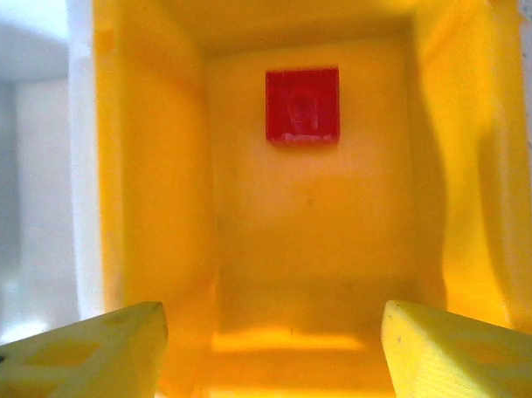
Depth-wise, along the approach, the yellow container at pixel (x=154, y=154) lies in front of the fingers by 0.05 metres.
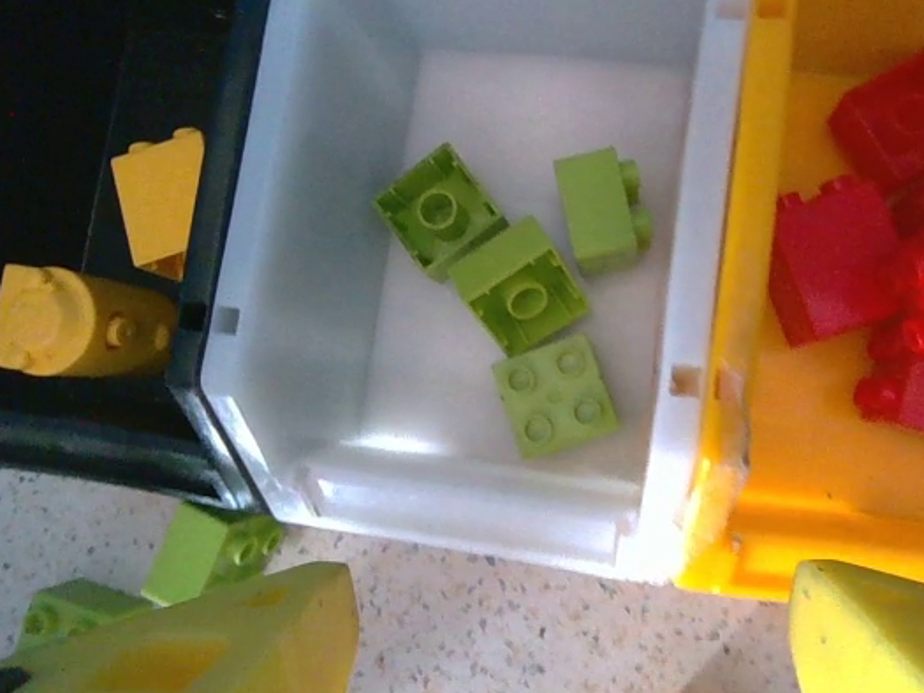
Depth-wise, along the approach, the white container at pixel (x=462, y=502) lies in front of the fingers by 0.08 metres.
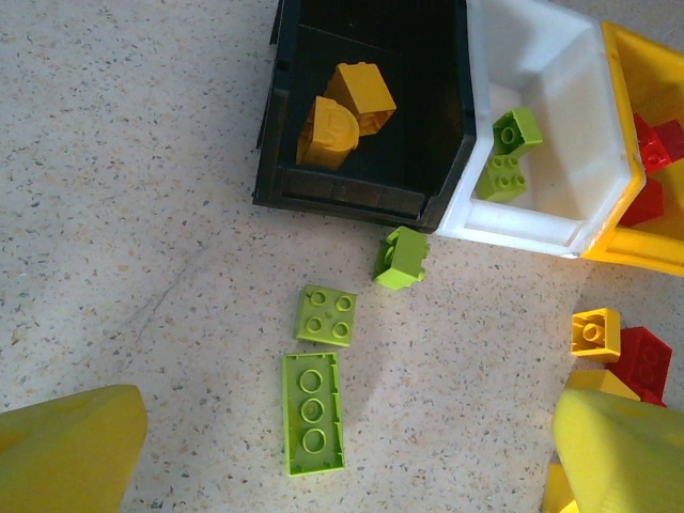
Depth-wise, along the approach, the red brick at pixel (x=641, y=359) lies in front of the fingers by 0.18 metres.
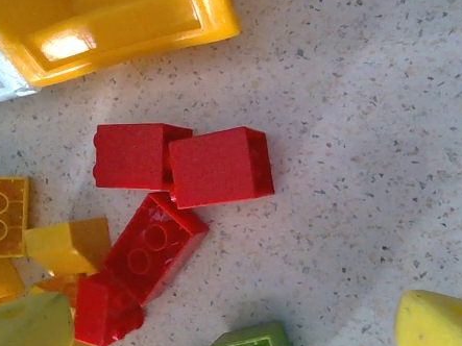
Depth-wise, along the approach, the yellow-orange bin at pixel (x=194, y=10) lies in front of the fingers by 0.12 metres.
